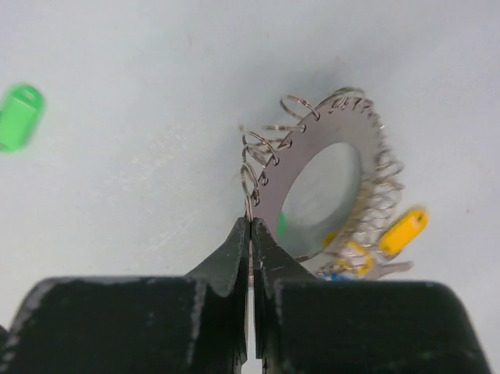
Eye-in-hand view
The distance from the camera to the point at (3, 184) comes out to 22.6 centimetres.
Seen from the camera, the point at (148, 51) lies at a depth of 21.9 centimetres.
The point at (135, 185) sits 23.6 centimetres from the camera.
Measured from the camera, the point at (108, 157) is 23.0 centimetres away.
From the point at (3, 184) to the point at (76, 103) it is 8.4 centimetres.
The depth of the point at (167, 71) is 22.3 centimetres.
